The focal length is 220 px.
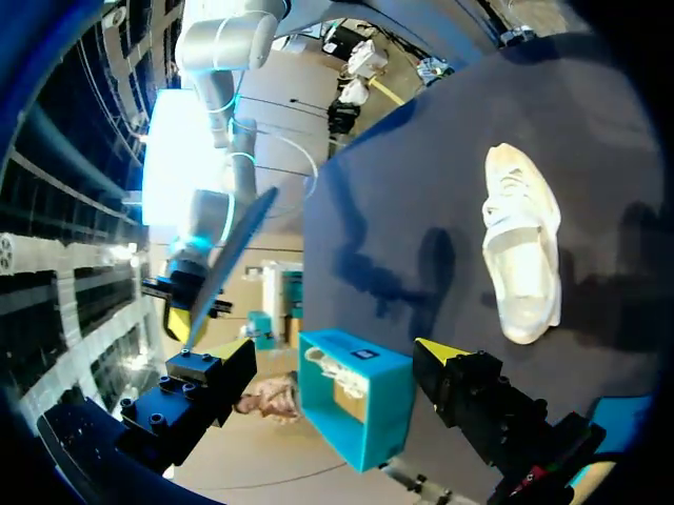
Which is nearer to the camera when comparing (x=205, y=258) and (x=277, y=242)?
(x=205, y=258)

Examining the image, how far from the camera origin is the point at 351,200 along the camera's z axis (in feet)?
2.280

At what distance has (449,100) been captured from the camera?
354 mm

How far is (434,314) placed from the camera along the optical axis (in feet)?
1.339

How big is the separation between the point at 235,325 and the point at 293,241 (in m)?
1.125

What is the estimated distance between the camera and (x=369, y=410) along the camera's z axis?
354 millimetres

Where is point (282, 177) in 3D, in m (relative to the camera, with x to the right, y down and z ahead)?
(-0.532, -0.826, 2.131)

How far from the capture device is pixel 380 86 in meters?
1.686

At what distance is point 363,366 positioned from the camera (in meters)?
0.414

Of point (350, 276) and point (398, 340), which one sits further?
point (350, 276)

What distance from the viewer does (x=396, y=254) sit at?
1.688 ft

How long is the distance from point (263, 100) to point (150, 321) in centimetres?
272.2

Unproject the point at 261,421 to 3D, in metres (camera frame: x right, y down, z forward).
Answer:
(-0.800, 1.788, 1.858)

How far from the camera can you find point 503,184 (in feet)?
0.696

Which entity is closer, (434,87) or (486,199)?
(486,199)

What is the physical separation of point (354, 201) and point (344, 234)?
0.111m

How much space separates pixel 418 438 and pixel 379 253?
1.628 feet
